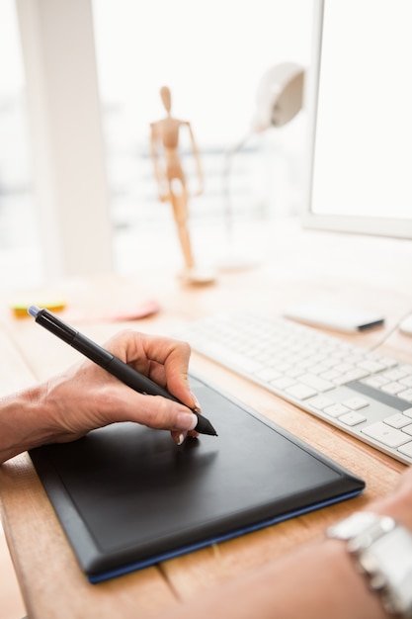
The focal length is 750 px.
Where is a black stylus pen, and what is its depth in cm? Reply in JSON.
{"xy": [109, 361], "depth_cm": 52.4}
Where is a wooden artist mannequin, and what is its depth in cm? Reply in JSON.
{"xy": [176, 181], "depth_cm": 103.7}
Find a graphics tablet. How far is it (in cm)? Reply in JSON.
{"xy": [181, 486], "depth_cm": 46.1}
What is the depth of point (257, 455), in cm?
49.4
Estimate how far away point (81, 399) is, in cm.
50.7
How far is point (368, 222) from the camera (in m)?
0.723
